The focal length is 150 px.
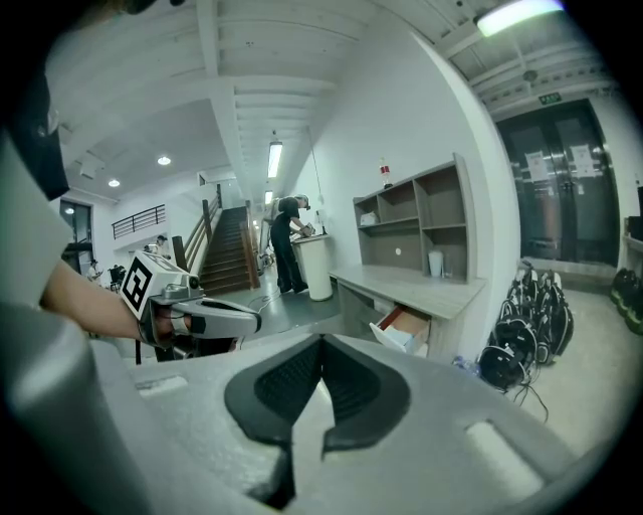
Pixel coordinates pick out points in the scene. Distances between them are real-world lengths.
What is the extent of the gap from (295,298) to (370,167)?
5.851 ft

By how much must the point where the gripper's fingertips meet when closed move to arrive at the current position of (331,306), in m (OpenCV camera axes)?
(0.097, 0.500, 1.555)

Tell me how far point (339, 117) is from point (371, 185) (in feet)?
3.24

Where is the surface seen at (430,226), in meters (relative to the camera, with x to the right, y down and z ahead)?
(0.566, -0.160, 0.694)

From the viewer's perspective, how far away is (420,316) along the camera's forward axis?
1.952 ft

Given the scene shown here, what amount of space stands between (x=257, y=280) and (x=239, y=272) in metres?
0.51

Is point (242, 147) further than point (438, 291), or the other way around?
point (242, 147)

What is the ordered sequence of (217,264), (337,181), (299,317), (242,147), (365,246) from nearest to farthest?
(365,246) → (299,317) → (337,181) → (242,147) → (217,264)

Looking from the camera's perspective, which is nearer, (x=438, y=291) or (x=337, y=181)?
(x=438, y=291)

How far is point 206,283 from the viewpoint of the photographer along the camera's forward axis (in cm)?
277.6

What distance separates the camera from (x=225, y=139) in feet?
5.42

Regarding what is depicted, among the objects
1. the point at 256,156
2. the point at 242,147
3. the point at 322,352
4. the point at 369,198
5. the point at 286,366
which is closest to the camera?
the point at 286,366

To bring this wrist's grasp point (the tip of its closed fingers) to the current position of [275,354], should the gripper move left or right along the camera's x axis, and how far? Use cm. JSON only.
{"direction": "left", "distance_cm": 1.7}

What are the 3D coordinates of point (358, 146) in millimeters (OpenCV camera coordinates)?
(329, -1040, 1218)

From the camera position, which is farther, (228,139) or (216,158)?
(216,158)

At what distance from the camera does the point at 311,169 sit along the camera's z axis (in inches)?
90.99

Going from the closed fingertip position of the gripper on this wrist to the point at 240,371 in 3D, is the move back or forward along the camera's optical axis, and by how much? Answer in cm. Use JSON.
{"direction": "back", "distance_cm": 5.9}

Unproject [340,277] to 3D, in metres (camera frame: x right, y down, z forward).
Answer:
(0.123, 0.144, 1.085)

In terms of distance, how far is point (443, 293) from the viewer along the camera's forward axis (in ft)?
1.77

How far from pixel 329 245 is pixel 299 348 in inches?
86.56

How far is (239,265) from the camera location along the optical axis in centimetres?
302.8

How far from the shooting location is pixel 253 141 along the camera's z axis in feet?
6.98

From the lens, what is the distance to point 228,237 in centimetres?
373.0

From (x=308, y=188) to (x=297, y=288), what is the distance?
1.76 m

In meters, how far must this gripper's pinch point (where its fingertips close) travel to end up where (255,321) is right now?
0.10

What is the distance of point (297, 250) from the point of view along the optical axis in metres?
2.06

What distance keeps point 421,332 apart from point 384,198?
888mm
